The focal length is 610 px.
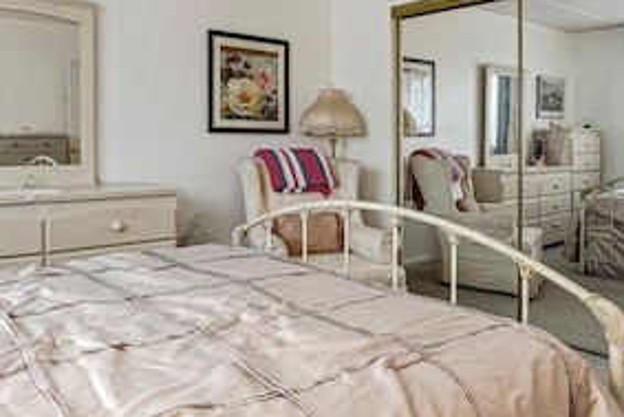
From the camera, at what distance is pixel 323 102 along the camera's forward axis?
427 cm

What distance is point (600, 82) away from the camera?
341 cm

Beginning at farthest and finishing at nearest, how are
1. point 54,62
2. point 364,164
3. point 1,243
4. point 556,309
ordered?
point 364,164 > point 556,309 > point 54,62 > point 1,243

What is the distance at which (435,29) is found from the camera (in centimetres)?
402

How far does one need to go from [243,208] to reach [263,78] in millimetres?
919

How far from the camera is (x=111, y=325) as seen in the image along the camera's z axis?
1.44m

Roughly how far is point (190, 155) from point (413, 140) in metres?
1.54

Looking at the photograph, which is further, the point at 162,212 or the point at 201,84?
the point at 201,84

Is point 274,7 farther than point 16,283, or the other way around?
point 274,7

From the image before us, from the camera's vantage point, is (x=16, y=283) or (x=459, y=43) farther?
(x=459, y=43)

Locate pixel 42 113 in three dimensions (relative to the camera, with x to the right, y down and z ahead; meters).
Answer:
(-1.47, -0.52, 3.19)

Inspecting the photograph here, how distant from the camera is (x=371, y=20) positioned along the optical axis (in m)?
4.36

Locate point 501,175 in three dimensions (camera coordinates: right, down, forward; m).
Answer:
(1.12, -0.22, 3.77)

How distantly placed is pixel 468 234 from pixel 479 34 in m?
2.25

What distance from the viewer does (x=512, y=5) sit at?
357cm

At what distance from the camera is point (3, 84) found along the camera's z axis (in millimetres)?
3061

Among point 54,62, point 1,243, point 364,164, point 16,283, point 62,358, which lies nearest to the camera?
point 62,358

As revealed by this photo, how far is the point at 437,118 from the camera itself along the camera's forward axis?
4.11m

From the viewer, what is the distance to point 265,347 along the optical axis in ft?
4.35

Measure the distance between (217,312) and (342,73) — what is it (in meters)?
3.33

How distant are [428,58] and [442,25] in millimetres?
232

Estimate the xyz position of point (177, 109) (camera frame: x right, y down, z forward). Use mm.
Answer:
(-858, -635, 3752)

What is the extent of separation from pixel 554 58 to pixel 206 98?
209 centimetres
